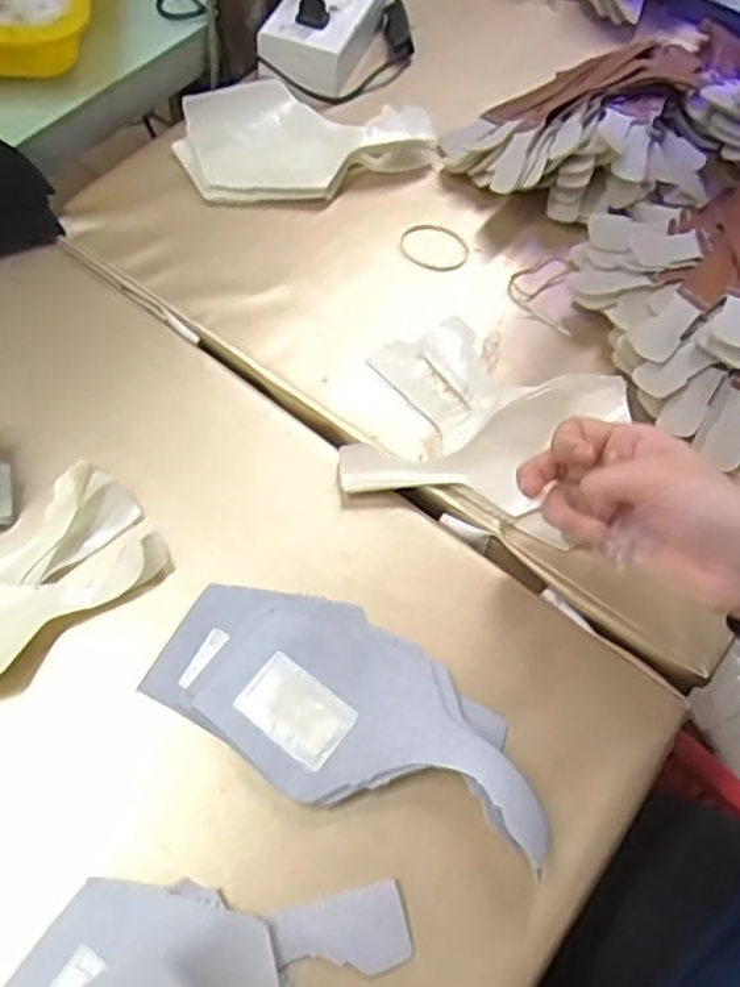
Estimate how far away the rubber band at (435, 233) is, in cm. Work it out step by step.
Edge pixels: (398, 249), (469, 249)
True span ≈ 5.2 cm
Span in the image = 469 - 398 = 71 px
Focal length ≈ 750 px
Depth = focal length * true span / span in the image = 750 * 5.2 / 71 = 54.9 cm
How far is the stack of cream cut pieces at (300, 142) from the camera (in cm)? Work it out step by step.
Edge pixels: (172, 144), (436, 135)
True span ≈ 19.2 cm
Span in the image = sqrt((436 - 172)^2 + (144 - 135)^2) = 264 px
Depth = focal length * true span / span in the image = 750 * 19.2 / 264 = 54.5 cm
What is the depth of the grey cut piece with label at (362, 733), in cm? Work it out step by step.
Edge pixels: (186, 615), (546, 855)
True span ≈ 22.0 cm
Span in the image = sqrt((546 - 186)^2 + (855 - 615)^2) = 433 px
Depth = focal length * true span / span in the image = 750 * 22.0 / 433 = 38.1 cm
